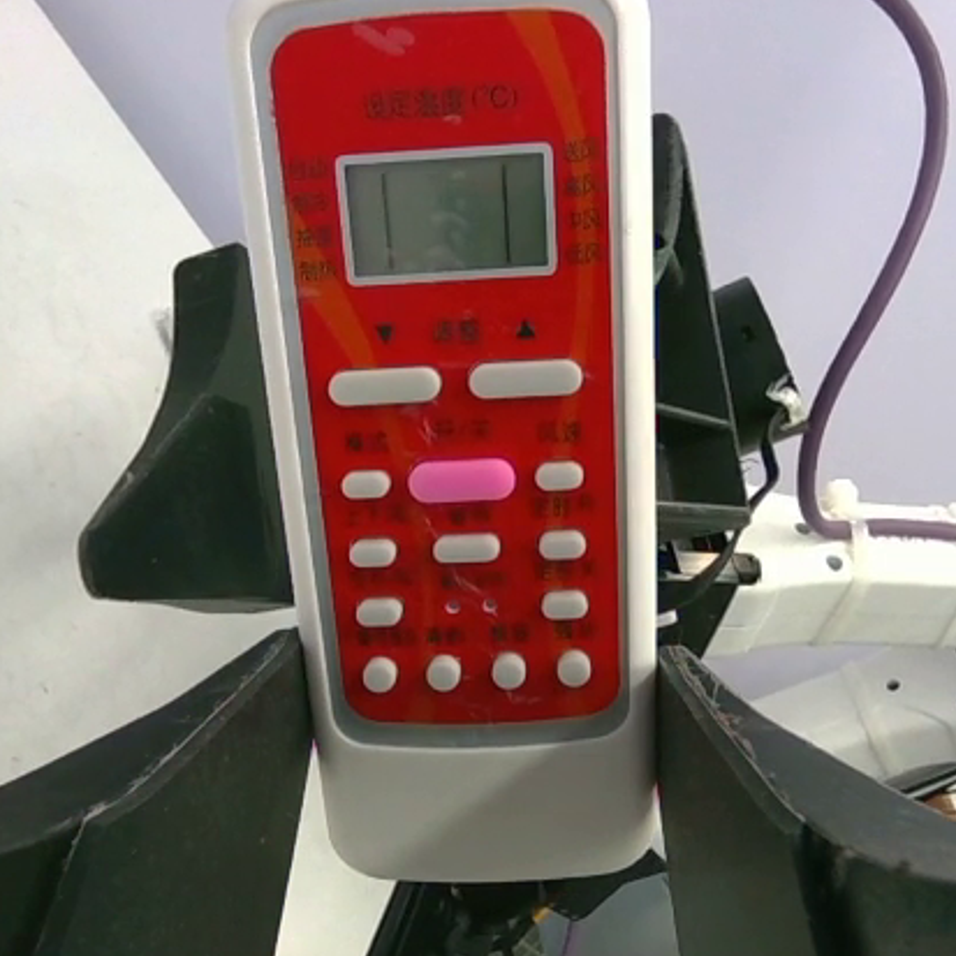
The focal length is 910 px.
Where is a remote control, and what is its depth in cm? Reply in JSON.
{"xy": [447, 151], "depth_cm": 11.1}
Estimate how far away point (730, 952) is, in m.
0.092
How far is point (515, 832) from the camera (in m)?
0.137
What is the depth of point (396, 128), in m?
0.110
